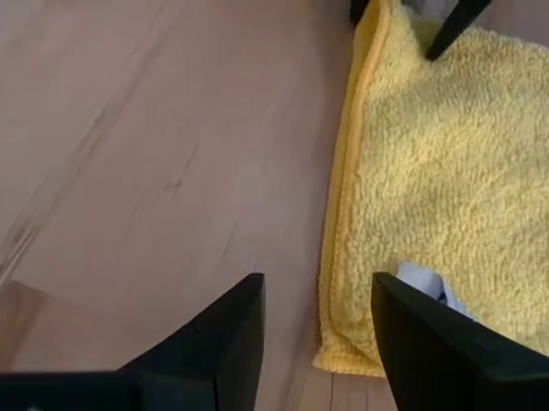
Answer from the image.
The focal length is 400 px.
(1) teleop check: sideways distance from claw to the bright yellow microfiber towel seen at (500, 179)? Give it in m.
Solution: 0.072 metres right
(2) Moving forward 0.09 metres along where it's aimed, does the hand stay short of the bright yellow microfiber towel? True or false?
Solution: false
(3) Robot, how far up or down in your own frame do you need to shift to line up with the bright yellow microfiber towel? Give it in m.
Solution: 0.018 metres up
